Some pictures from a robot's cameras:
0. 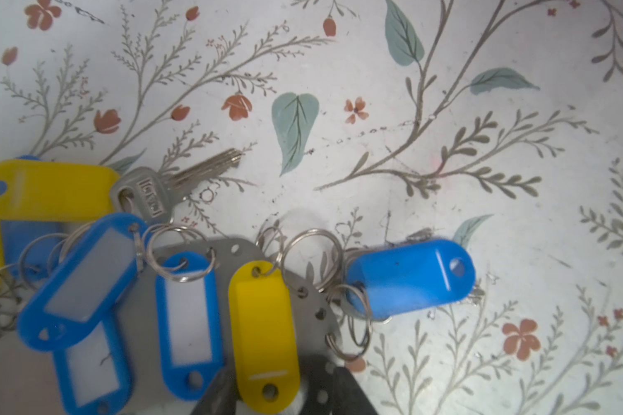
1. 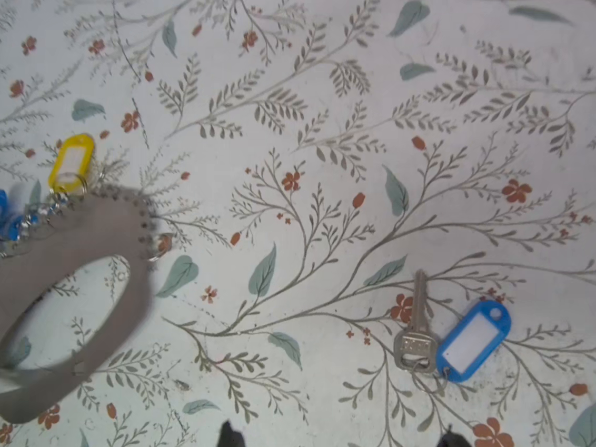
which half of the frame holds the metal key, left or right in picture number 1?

right

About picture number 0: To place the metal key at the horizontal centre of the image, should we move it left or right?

right

